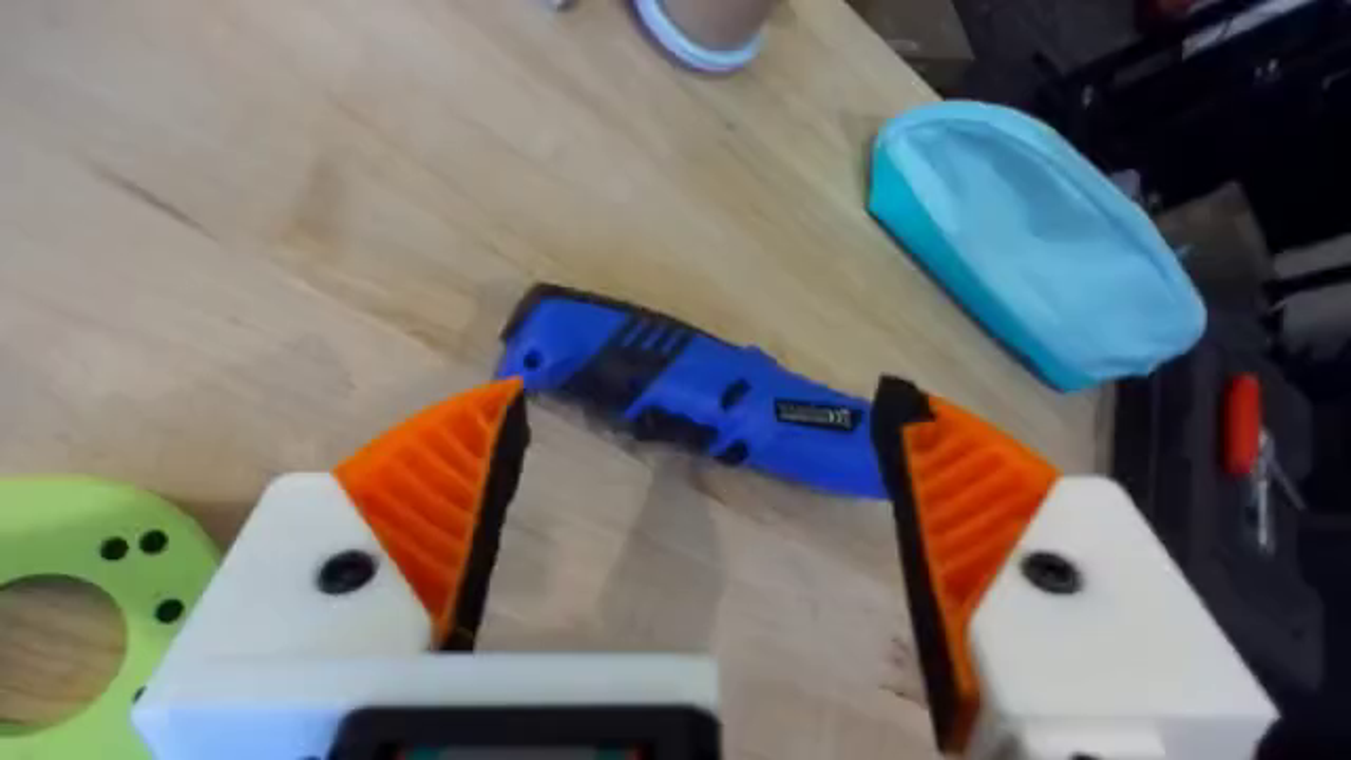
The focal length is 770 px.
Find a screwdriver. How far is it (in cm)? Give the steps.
Position in the image: (687, 395)
Edge pixels: (683, 446), (722, 341)
Apparent span = √((722 - 683)² + (446 - 341)²) = 112 px
Actual span ≈ 4.4 cm
Depth = focal length × actual span / apparent span = 770 × 4.4 / 112 = 30.3 cm
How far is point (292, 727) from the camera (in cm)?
9.9
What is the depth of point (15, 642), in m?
0.201
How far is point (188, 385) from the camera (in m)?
0.235
